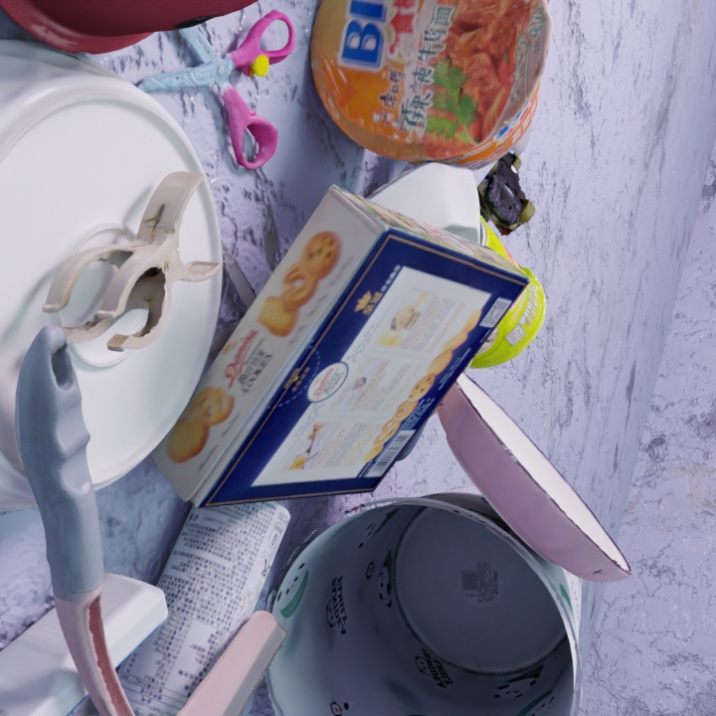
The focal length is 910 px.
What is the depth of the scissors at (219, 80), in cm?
49.9
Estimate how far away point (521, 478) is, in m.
0.636
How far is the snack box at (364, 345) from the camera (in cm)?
52.7
